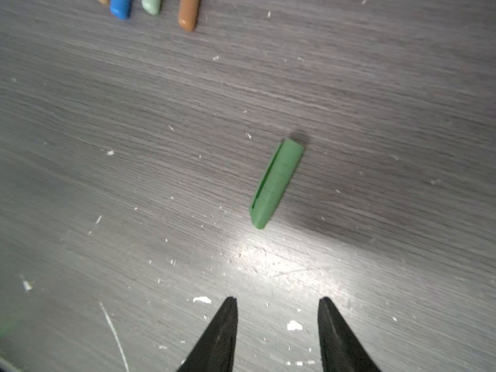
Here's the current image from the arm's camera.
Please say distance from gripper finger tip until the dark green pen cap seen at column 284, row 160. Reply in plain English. About 3.0 inches.
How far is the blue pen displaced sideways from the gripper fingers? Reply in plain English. Probably 4.3 inches left.
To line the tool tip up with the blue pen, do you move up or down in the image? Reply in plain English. Nudge it up.
